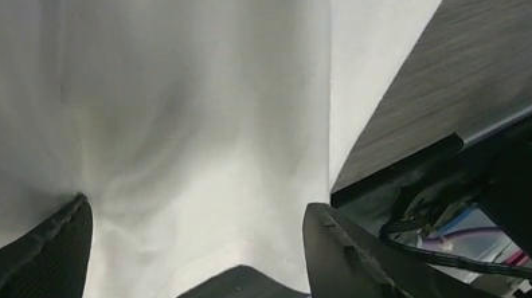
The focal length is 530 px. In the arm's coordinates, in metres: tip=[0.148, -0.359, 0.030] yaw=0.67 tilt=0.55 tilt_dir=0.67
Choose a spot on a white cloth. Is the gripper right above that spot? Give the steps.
White cloth: at (39, 10)
Spot straight below the gripper: (175, 171)
Error right in the image ~ -0.024 m
Error up in the image ~ 0.065 m
Image right, in the arm's axes = (cos(yaw), sin(yaw)) = (cos(0.67), sin(0.67)) = (0.784, 0.621)
Image up, in the arm's axes = (-sin(yaw), cos(yaw)) = (-0.621, 0.784)
Move = error right * image right + error up * image up = -0.024 * (0.784, 0.621) + 0.065 * (-0.621, 0.784) = (-0.059, 0.036) m
Target = tip + move = (0.148, -0.359) + (-0.059, 0.036) = (0.089, -0.323) m
Distance to move = sqrt((-0.059)**2 + 0.036**2) = 0.069 m
Lined up (within 0.02 m)? 0.069 >= 0.02, so no
